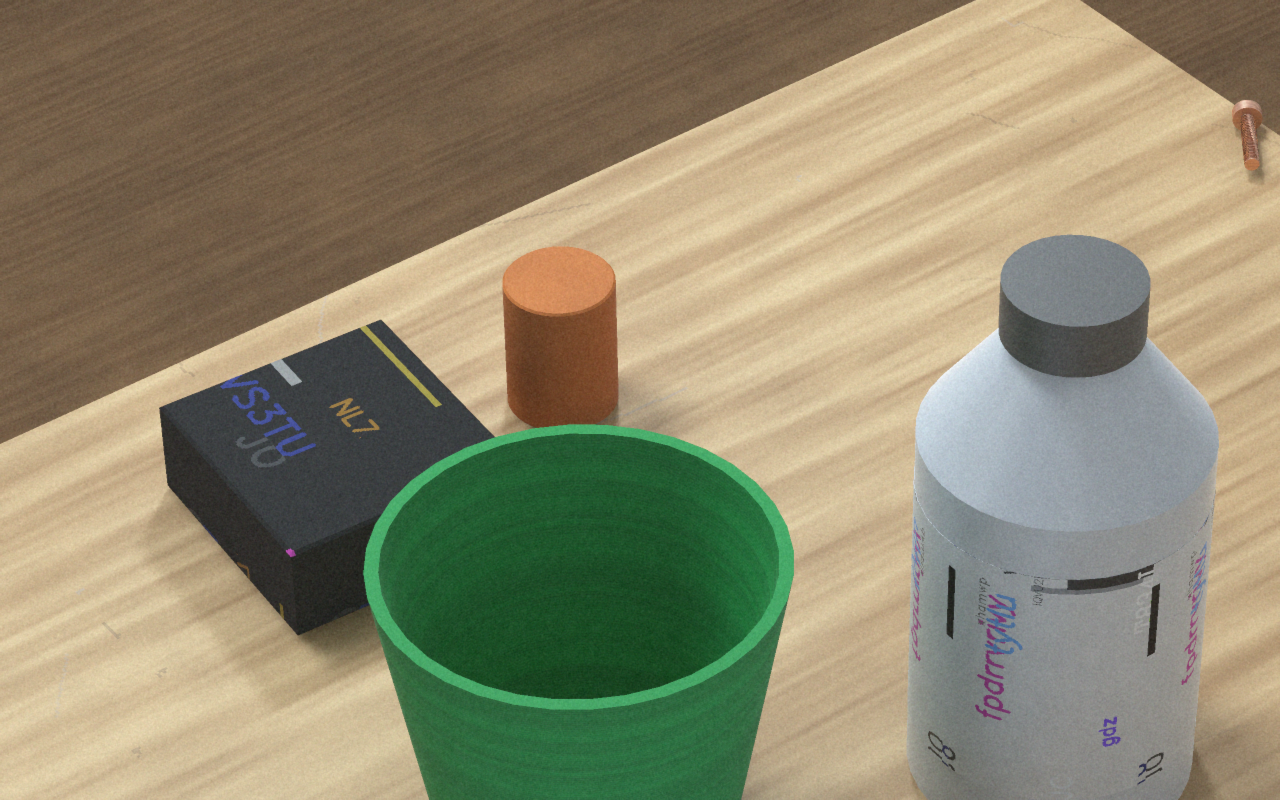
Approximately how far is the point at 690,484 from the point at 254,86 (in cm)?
185.5

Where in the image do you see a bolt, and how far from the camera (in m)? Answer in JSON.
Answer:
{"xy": [1248, 126], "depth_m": 1.158}

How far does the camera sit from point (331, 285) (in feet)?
8.610

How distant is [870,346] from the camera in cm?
110.1

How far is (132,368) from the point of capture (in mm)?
2568

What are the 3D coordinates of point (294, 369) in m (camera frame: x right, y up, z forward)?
(-0.080, 0.007, 1.057)

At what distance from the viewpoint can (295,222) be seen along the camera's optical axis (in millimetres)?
2671

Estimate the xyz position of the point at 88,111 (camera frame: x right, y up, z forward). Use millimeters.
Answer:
(-335, 175, 2761)

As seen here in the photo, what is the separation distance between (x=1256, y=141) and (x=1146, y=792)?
246mm

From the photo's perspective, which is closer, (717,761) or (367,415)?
(717,761)

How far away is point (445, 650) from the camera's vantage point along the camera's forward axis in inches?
37.85

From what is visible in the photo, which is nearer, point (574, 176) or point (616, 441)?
point (616, 441)

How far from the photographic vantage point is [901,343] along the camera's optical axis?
1.101 m

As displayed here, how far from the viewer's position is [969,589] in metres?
0.930

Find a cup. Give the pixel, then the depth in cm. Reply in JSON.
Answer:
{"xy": [581, 616], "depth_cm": 97.7}

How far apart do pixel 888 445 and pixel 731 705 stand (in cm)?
17.3

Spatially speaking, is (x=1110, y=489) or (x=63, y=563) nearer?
(x=1110, y=489)

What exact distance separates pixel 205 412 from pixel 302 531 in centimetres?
4.9

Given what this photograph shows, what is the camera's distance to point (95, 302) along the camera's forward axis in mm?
2616
